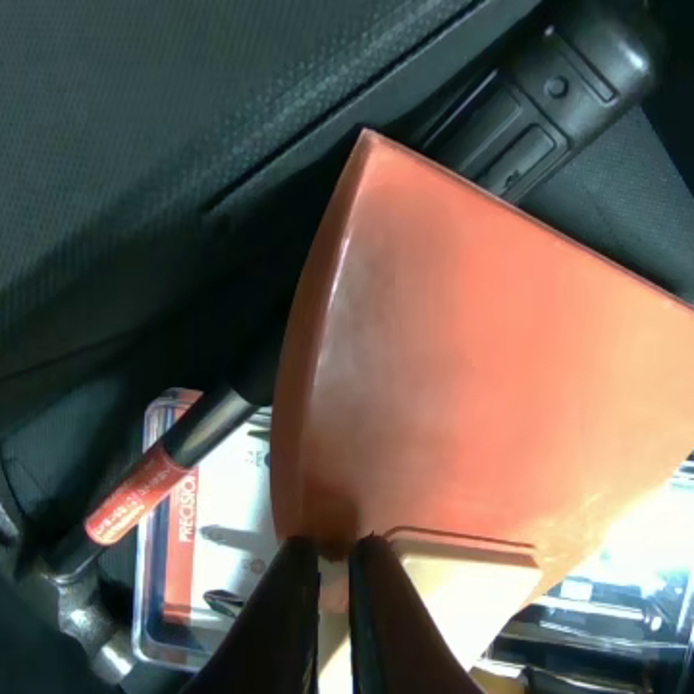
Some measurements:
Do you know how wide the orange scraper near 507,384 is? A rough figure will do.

5 cm

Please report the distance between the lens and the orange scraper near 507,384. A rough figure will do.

9 cm

